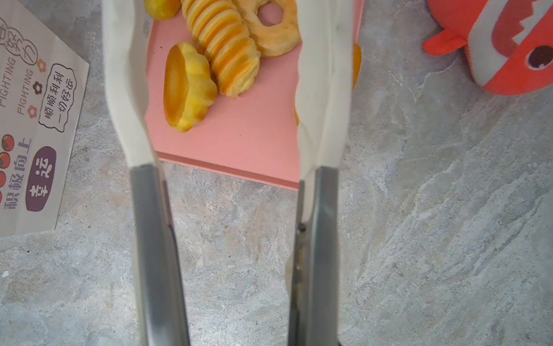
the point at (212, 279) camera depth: 32.4 centimetres
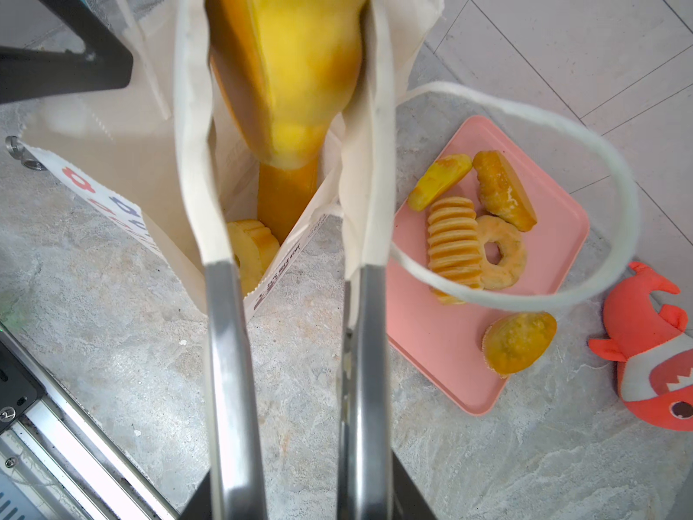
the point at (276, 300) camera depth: 38.7 centimetres
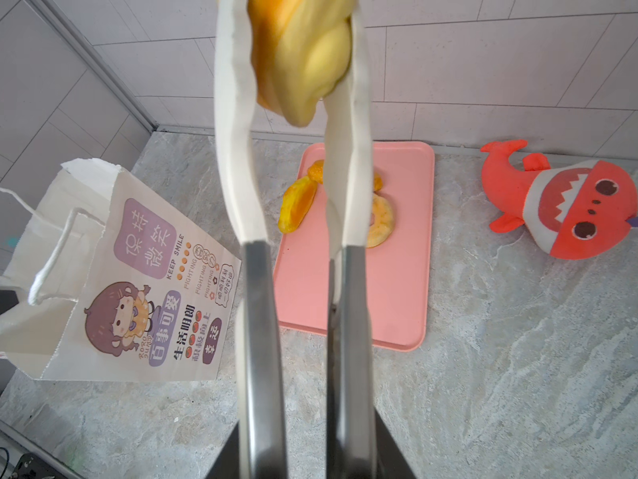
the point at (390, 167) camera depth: 55.2 centimetres
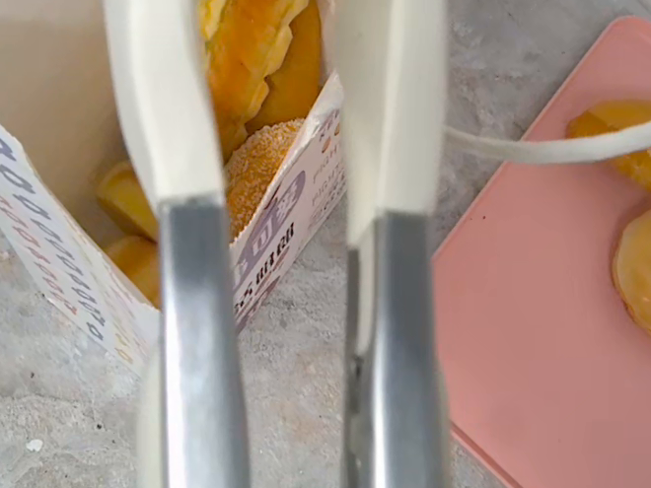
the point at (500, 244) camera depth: 49.3 centimetres
